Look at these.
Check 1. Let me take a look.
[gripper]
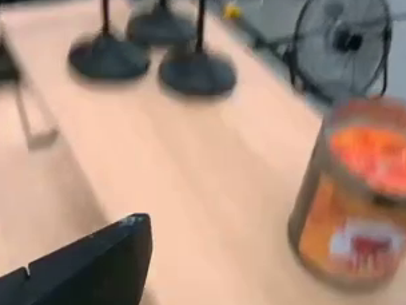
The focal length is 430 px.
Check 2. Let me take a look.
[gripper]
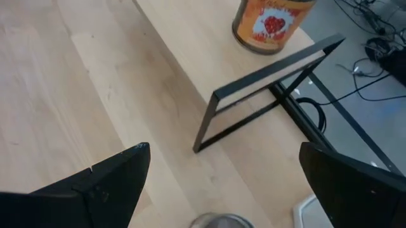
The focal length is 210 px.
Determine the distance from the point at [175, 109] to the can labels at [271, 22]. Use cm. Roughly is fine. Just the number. 21
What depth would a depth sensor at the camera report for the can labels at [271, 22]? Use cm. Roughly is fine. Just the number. 22
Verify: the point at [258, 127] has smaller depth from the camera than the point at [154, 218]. no
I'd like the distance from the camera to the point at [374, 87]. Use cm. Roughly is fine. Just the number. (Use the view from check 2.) 172
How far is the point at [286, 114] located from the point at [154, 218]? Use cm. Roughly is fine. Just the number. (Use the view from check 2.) 30
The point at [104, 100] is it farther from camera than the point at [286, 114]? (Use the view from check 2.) no
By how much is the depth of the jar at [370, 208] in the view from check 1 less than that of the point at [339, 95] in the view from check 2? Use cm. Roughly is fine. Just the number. 141
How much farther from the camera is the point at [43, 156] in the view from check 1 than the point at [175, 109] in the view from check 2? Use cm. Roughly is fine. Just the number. 14
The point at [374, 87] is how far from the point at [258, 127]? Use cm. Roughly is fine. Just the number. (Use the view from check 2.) 191
